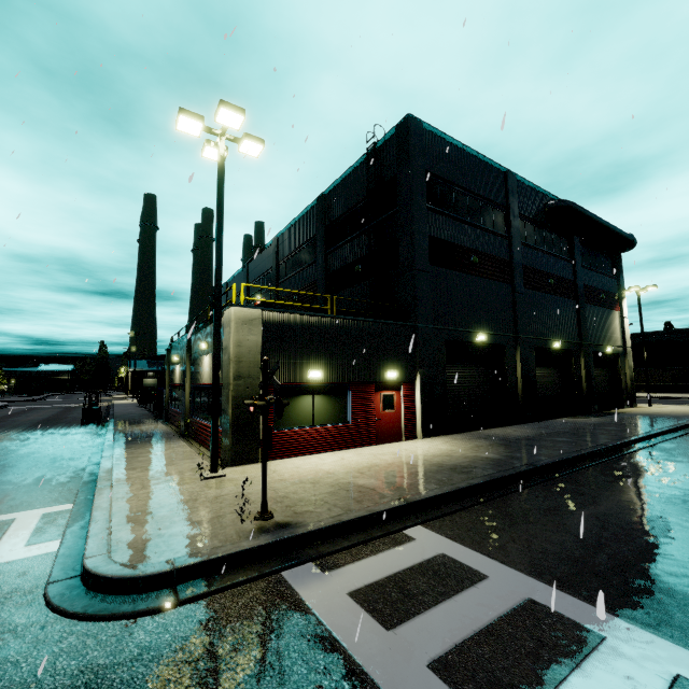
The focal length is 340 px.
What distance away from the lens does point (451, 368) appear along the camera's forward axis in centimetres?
1697

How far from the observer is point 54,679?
3277 millimetres

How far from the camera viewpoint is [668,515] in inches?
273

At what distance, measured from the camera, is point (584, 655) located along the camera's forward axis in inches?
137

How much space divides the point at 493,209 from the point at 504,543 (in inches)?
747

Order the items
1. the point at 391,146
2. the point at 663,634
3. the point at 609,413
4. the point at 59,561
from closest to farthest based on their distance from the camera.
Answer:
the point at 663,634 < the point at 59,561 < the point at 391,146 < the point at 609,413

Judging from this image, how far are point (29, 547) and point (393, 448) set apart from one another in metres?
9.95

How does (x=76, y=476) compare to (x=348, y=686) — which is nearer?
(x=348, y=686)

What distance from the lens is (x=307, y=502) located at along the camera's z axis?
722 cm

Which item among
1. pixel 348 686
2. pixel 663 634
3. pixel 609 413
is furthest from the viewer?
pixel 609 413

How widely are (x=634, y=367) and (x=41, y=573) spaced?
249ft

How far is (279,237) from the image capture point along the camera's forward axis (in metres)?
29.4

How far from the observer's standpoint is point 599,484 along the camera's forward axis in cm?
893

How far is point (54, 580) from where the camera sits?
4.81m

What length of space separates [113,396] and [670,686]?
80.7 meters

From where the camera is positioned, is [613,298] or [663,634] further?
[613,298]

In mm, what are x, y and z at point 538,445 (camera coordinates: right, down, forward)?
(7306, 3785, 12953)

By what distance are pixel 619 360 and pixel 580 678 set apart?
3181 cm

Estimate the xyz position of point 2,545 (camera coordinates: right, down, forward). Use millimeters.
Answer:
(-6007, 3529, 6055)

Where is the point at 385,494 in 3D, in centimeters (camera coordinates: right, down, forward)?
(92, 332, 762)

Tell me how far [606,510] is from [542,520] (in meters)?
1.66

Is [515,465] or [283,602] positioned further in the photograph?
[515,465]

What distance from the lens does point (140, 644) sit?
371 centimetres
